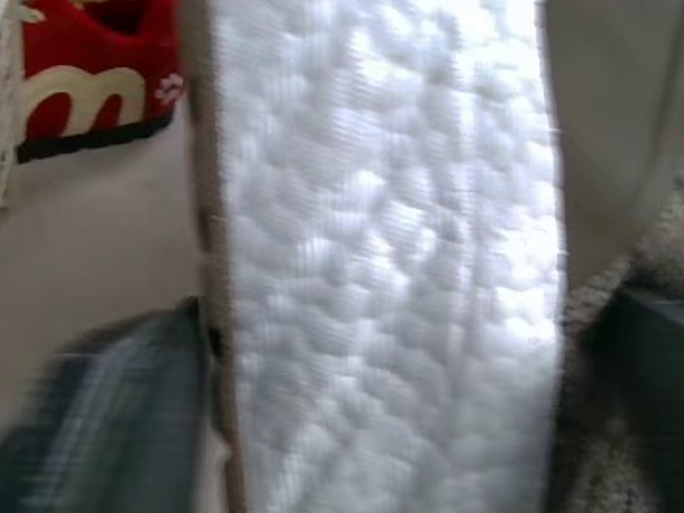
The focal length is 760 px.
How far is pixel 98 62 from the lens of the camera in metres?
0.301

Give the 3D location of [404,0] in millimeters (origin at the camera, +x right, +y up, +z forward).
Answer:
(7, 28, 82)

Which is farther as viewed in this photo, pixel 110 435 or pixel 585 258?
pixel 585 258

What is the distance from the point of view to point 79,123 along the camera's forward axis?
1.045 feet

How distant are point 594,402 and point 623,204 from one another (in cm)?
2.5

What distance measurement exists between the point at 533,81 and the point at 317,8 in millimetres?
27

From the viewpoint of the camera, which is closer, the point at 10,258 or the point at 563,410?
the point at 563,410

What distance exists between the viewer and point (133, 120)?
0.332m

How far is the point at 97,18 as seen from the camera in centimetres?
30.0

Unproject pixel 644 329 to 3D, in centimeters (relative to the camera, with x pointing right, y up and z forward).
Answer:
(3.5, -0.9, 8.8)

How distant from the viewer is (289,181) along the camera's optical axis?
80 millimetres

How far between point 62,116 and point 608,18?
26.7 centimetres

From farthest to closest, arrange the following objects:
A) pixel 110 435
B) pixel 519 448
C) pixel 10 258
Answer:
pixel 10 258 > pixel 519 448 > pixel 110 435

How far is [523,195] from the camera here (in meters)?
0.087

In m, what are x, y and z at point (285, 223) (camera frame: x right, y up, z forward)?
(-0.006, 0.003, 0.079)

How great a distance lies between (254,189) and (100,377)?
2.4cm

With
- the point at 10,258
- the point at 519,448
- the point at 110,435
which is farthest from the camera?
the point at 10,258

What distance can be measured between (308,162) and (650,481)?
0.052 m

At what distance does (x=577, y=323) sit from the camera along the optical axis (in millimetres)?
93

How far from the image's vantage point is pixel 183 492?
81mm

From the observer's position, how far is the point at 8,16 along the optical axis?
244 millimetres
